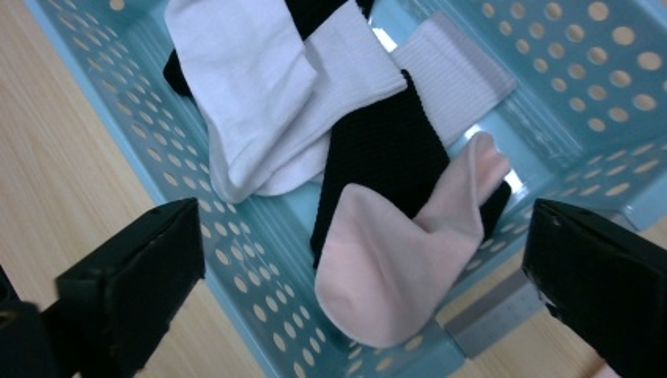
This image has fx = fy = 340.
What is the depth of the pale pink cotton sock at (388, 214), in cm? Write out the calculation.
Physical span ≈ 6.8 cm
Edge pixels: (346, 185), (463, 266)
Span in pixels = √((463 − 346)² + (266 − 185)²) = 142 px
Distance = focal length × physical span ÷ span in pixels = 340 × 6.8 ÷ 142 = 16.3 cm
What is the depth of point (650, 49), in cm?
14.1
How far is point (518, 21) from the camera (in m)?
0.187
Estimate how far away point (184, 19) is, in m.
0.235
